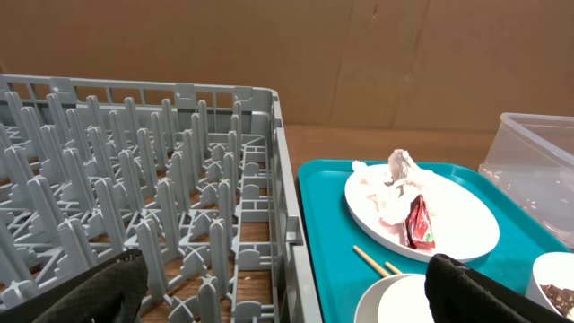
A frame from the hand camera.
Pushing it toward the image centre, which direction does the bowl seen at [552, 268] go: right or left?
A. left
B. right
A
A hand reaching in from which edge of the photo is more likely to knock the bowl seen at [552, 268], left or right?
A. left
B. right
B
